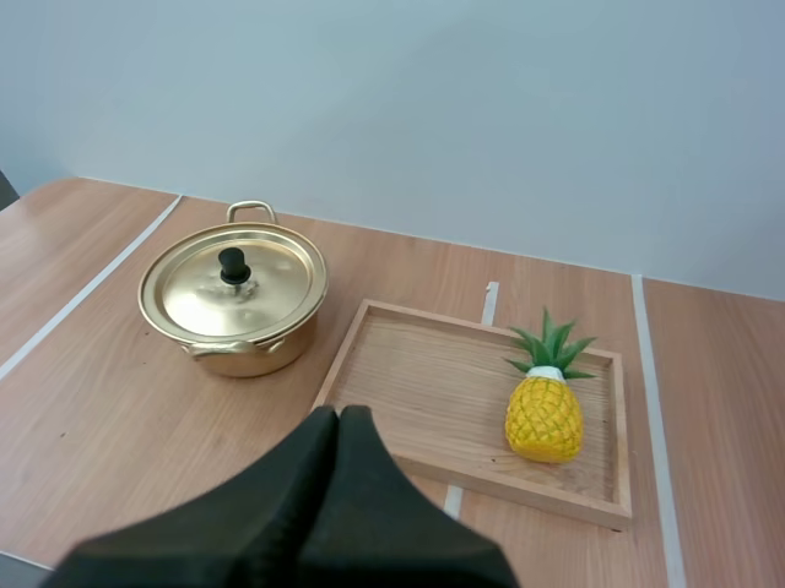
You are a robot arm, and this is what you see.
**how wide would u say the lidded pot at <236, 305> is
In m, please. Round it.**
0.17m.

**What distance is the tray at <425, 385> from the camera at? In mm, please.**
447mm.

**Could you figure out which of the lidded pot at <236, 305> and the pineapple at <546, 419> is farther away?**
The lidded pot.

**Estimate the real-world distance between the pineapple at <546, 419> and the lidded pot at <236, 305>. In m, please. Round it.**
0.28m.

